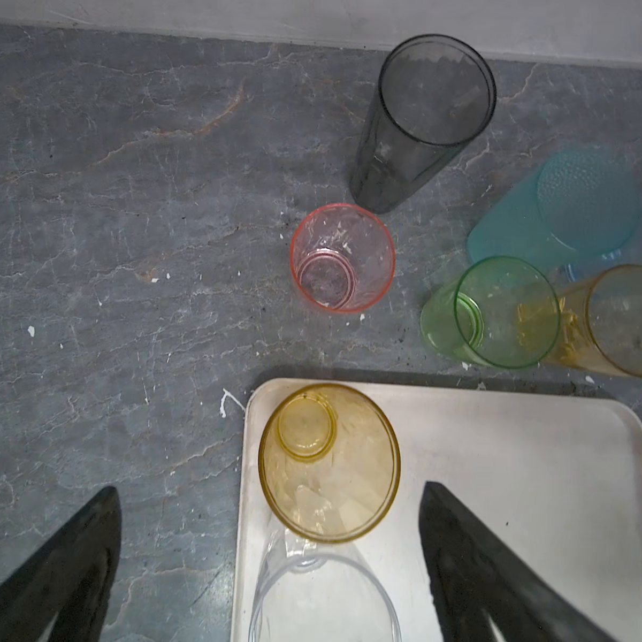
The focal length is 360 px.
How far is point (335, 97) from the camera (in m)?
0.40
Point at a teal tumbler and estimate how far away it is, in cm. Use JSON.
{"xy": [566, 217], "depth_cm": 26.4}
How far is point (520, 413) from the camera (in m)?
0.35
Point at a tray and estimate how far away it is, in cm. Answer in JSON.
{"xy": [541, 460], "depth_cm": 34.4}
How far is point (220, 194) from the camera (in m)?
0.38
